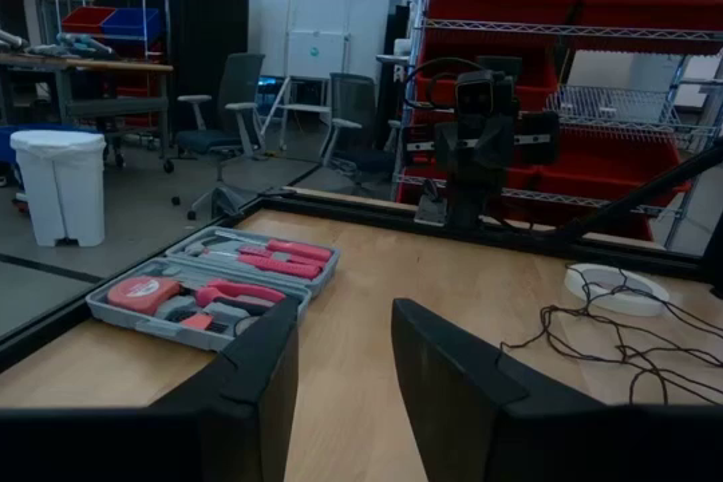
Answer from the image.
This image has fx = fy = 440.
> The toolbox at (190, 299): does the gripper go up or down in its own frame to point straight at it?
Down.
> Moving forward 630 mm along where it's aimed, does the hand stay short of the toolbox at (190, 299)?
No.
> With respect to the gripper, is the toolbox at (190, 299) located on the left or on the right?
Left.
